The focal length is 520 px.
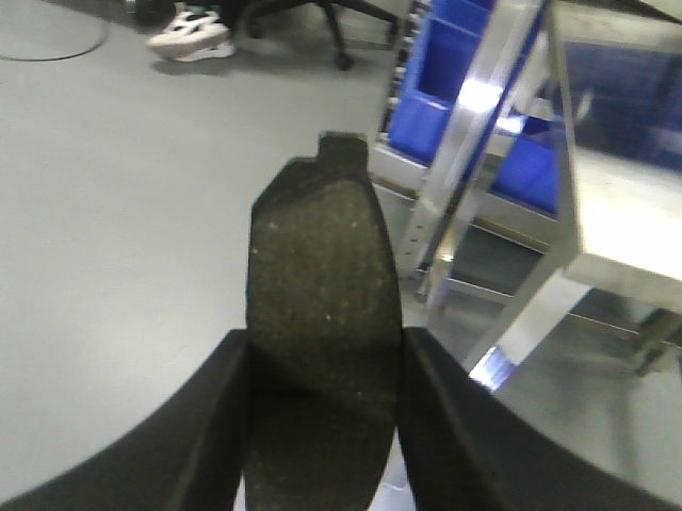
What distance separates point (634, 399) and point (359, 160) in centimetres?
148.4

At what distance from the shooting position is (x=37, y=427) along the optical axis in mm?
1019

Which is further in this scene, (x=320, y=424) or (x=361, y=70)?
(x=361, y=70)

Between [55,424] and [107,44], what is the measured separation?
1347 millimetres

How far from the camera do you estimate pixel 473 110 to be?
929 millimetres

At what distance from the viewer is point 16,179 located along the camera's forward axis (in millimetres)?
1401

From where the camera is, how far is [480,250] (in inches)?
58.54

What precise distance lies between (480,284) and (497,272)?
0.275 feet

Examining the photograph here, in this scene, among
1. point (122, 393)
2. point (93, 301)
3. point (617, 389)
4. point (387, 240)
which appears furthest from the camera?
point (617, 389)

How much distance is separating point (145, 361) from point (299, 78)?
3.898 ft

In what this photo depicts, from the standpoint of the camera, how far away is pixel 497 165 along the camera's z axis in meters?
1.062

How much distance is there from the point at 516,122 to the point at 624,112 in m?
0.382

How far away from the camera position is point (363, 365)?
0.376 ft

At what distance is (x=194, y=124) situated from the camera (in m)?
1.658

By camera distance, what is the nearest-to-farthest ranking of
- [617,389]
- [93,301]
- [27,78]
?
[93,301]
[617,389]
[27,78]

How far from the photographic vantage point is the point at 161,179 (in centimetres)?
147.9

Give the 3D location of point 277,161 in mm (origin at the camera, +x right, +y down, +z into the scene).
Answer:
(-158, -215, 1603)

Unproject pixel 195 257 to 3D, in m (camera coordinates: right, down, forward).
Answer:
(-0.337, 0.064, 1.325)

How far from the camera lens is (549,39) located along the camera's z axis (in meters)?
0.745

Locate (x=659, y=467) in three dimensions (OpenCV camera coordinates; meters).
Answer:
(0.758, 0.545, 1.214)

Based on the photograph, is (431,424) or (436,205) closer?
(431,424)

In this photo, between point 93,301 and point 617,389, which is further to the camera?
point 617,389

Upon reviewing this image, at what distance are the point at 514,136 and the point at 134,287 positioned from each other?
0.899m
